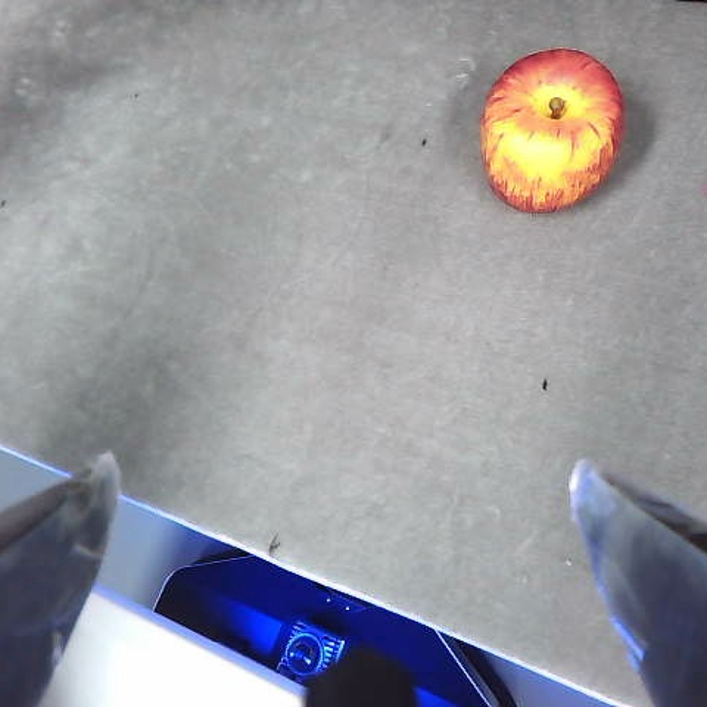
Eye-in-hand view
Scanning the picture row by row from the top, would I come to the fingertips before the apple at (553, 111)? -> No.
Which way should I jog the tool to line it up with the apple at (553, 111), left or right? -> Right.
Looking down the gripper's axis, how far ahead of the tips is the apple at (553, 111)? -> 22.0 cm.
